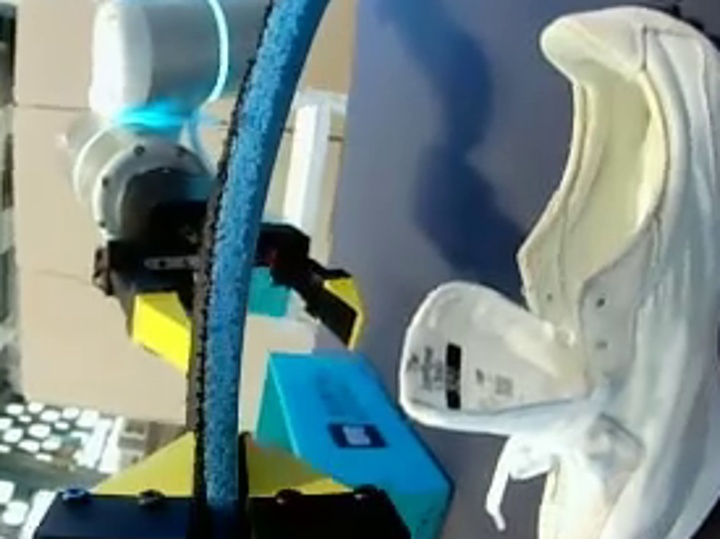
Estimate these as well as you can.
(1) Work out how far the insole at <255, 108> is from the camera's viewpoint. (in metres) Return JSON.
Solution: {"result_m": 0.075}
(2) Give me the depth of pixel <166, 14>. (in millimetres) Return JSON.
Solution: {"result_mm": 382}
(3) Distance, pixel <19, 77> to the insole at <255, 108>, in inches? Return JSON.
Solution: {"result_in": 91.5}
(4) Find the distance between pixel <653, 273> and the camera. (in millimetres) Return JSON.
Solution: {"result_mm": 193}
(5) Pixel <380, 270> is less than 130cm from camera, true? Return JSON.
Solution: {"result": true}
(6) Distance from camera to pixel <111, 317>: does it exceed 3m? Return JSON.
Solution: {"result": false}
